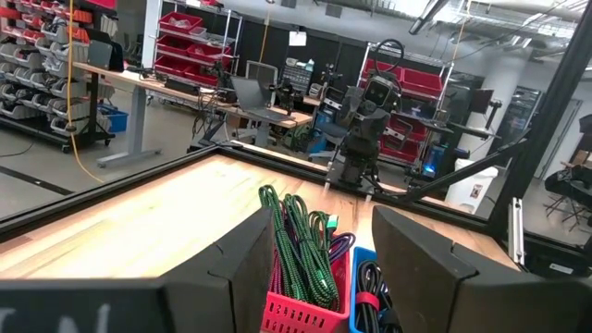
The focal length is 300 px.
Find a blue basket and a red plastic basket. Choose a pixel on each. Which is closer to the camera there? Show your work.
Blue basket: at (109, 111), depth ~ 311.2 cm
Red plastic basket: at (210, 55), depth ~ 465.2 cm
Compare the depths: 311.2 < 465.2
Closer to the camera: blue basket
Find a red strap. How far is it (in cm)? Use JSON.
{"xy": [364, 297], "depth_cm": 30.6}
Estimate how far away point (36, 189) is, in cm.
200.7
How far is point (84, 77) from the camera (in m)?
2.594
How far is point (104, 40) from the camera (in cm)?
237.4
